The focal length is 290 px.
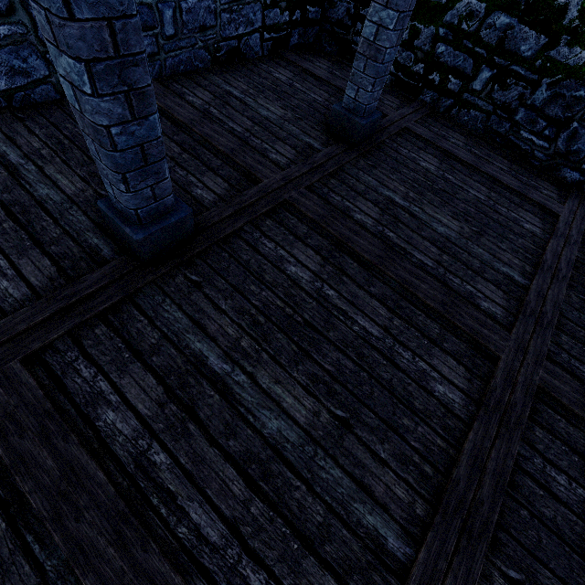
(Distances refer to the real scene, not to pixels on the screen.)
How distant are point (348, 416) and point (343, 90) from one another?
5.45 meters

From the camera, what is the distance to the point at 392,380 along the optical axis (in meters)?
2.37

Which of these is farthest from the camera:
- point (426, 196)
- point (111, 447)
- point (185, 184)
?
point (426, 196)

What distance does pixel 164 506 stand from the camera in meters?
1.69

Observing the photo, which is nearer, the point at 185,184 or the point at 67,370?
the point at 67,370

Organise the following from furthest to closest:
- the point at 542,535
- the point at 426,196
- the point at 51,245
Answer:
the point at 426,196
the point at 51,245
the point at 542,535

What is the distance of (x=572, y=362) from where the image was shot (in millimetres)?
2799

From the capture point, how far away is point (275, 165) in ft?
12.0

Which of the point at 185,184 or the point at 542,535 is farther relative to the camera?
the point at 185,184

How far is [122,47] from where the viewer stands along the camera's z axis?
147cm

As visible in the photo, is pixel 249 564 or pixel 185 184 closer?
pixel 249 564

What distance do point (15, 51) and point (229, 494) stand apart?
4.76 metres

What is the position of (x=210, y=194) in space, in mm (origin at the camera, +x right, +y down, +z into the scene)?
(-884, -1062, 3160)

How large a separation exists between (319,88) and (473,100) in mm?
2697

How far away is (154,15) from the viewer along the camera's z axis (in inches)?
150

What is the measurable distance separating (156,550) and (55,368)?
130 centimetres

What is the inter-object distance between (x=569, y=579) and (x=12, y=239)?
15.4 ft

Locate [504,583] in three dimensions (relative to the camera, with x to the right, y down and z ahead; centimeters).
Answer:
(128, 176, 177)

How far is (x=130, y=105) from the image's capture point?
1.67 m

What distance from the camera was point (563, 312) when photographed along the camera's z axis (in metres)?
3.16

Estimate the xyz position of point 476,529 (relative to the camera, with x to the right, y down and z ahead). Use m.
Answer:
(1.18, 1.52, 1.87)

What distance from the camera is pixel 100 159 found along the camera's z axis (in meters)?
1.92

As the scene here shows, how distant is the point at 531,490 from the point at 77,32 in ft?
12.5
